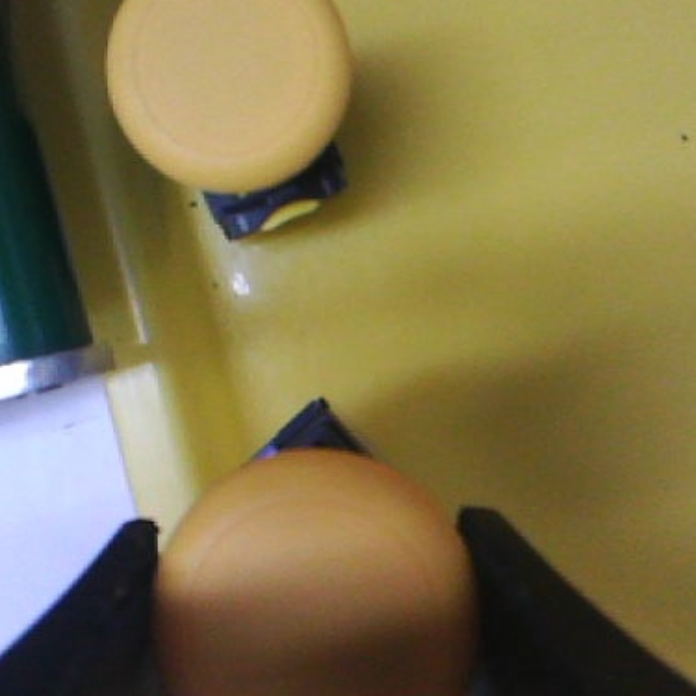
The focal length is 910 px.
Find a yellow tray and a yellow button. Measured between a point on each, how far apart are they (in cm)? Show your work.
Yellow tray: at (596, 294), depth ≈ 21.9 cm
Yellow button: at (229, 56), depth ≈ 14.3 cm
Gap across the image ≈ 8.8 cm
Depth gap = 21.9 − 14.3 = 7.6 cm
Distance = √(gap across the image² + depth gap²) = √(8.8² + 7.6²) = 11.6 cm
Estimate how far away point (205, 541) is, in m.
0.096
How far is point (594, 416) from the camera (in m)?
0.218
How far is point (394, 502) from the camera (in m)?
0.099
